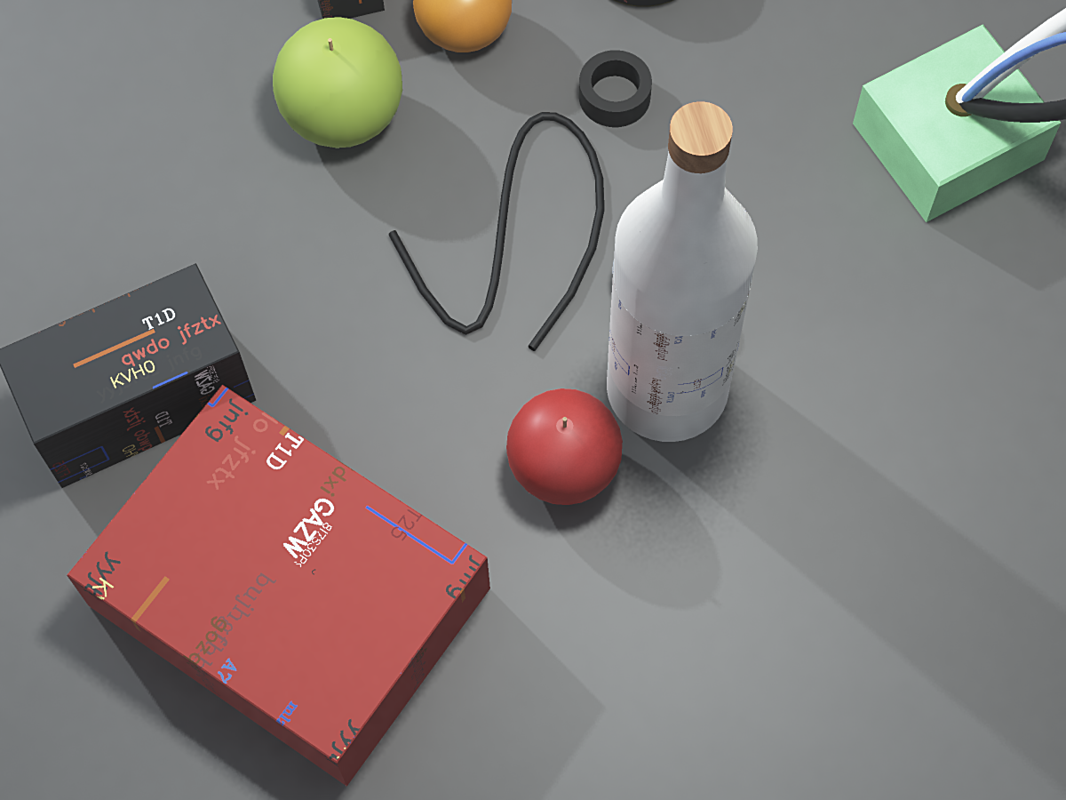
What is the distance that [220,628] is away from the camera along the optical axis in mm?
1091

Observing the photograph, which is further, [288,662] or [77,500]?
[77,500]

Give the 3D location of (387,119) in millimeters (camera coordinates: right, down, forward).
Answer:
(-93, -180, 1251)

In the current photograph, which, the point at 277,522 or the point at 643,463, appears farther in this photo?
the point at 643,463

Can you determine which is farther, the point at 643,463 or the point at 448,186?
the point at 448,186

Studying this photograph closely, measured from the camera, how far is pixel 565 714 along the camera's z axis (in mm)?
1129

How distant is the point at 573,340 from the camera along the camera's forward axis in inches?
48.23

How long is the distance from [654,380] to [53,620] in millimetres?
382

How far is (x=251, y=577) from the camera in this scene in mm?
1103

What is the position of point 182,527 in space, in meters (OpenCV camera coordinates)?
(-0.200, 0.073, 1.116)

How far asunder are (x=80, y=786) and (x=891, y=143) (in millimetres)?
633

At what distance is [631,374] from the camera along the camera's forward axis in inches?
44.51

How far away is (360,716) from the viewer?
1.070m

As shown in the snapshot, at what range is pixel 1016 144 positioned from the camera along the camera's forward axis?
1.223 metres

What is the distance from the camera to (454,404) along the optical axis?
3.964ft

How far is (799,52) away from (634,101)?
12.4cm

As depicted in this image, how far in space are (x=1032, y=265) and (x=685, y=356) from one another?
0.290m
